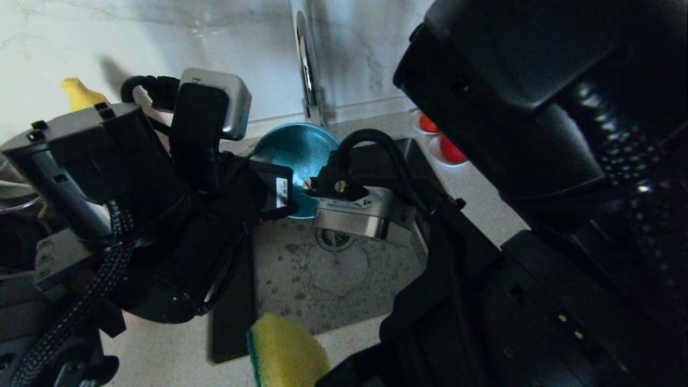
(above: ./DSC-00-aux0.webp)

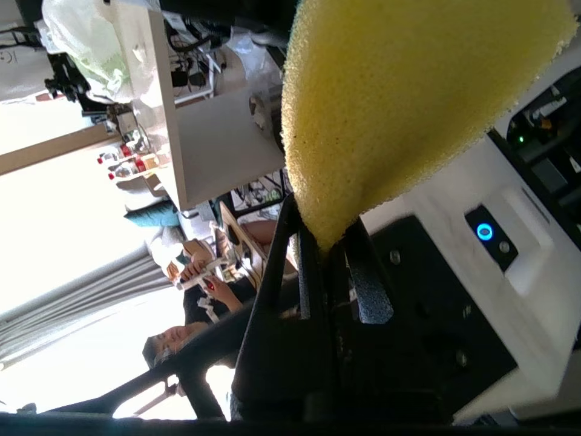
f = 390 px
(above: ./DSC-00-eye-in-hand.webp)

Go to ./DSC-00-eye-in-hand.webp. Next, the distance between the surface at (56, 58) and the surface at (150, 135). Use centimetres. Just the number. 100
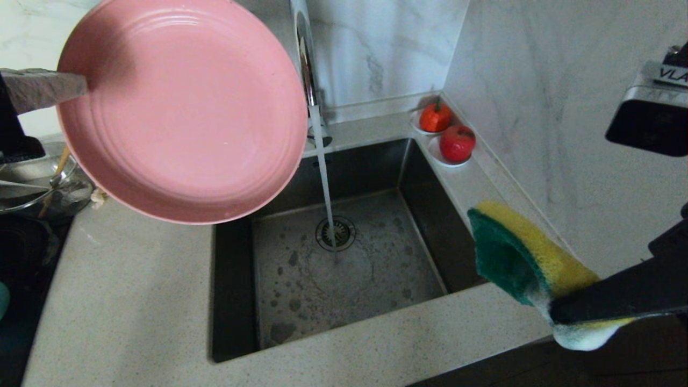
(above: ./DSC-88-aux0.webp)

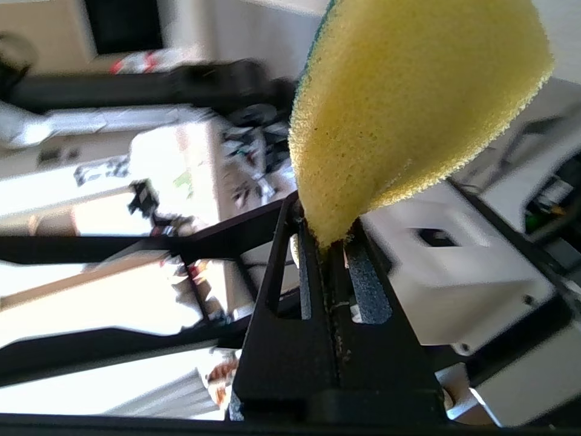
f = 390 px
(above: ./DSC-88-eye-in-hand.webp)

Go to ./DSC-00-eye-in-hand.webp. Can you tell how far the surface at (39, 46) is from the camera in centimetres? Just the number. 204
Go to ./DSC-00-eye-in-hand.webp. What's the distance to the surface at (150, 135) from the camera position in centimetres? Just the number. 160
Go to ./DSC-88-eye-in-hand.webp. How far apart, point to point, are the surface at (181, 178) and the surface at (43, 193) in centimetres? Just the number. 193
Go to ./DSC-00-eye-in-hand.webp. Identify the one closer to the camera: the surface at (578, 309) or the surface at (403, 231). surface at (403, 231)
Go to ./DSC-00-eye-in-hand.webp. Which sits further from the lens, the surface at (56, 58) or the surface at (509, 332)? surface at (56, 58)
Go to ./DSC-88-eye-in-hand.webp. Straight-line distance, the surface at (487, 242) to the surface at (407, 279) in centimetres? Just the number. 19
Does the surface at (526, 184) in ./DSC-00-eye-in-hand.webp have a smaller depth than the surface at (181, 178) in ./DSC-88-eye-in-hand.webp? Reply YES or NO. YES.
